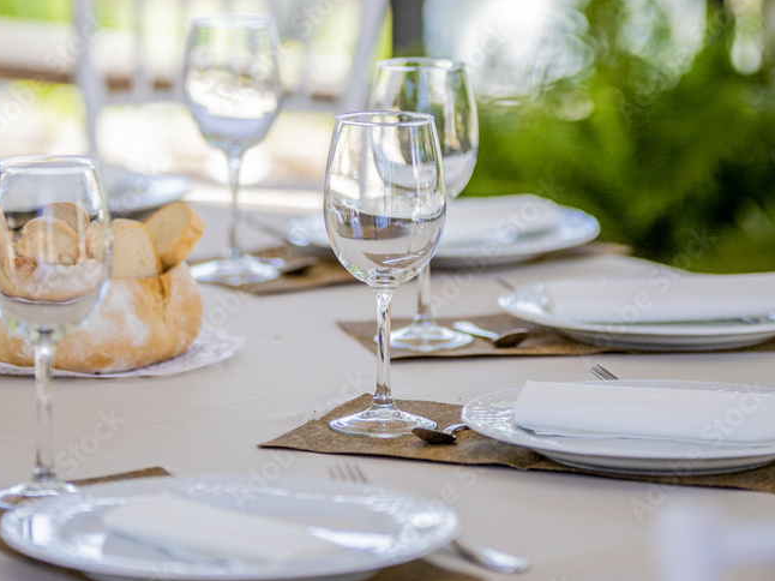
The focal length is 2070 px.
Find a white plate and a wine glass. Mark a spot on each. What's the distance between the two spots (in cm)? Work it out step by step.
White plate: pixel (281, 498), depth ≈ 121.5 cm
Wine glass: pixel (43, 274), depth ≈ 120.7 cm
Difference in the image plane ≈ 19.1 cm
Depth difference = 121.5 - 120.7 = 0.8 cm
Distance = √(difference in the image plane² + depth difference²) = √(19.1² + 0.8²) = 19.1 cm
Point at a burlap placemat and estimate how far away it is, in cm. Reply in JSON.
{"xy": [520, 456], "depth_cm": 133.4}
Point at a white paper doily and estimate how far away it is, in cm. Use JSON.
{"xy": [184, 363], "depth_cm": 156.7}
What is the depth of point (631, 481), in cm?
129.3
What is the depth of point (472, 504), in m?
1.25
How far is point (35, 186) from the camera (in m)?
1.20
